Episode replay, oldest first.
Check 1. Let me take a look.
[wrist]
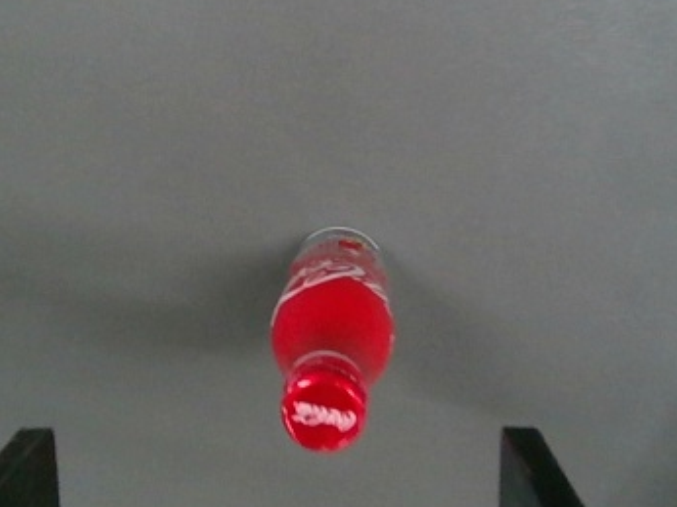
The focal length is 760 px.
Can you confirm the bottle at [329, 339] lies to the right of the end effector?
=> yep
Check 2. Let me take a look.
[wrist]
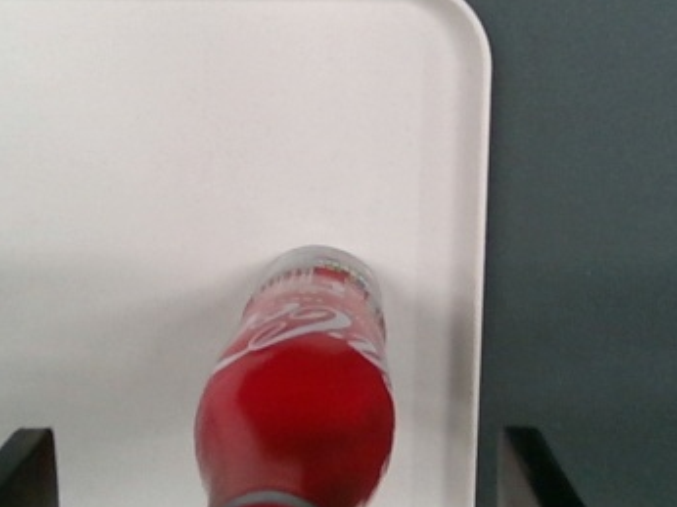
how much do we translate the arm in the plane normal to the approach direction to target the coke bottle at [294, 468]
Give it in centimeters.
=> Correction is 0.4 cm right and 0.9 cm down.
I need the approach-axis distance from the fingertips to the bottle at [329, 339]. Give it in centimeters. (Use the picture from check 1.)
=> Something like 12.5 cm.
